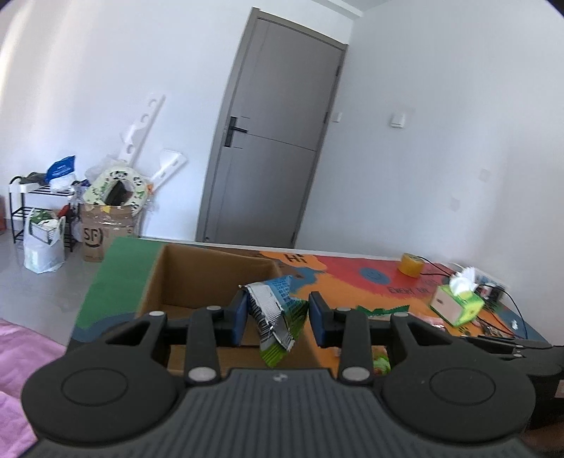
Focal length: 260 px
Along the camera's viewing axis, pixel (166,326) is 0.09 m out.
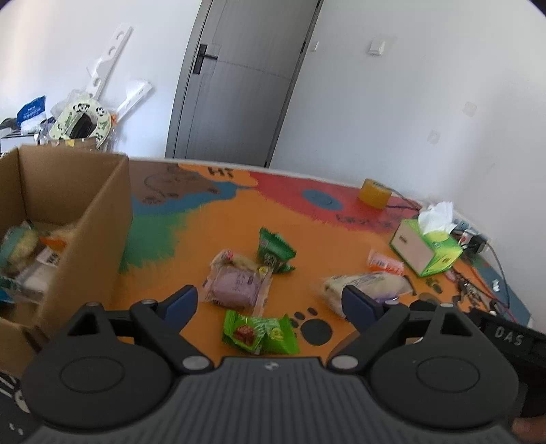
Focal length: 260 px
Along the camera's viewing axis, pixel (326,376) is 0.05 m out.
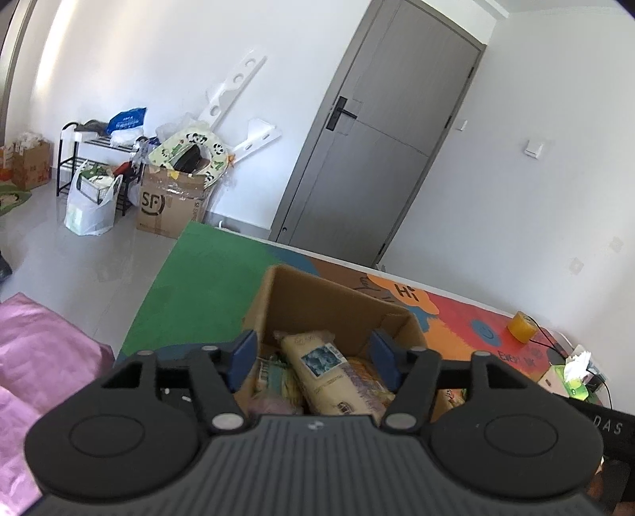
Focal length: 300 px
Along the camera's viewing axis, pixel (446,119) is 1.76 m out.
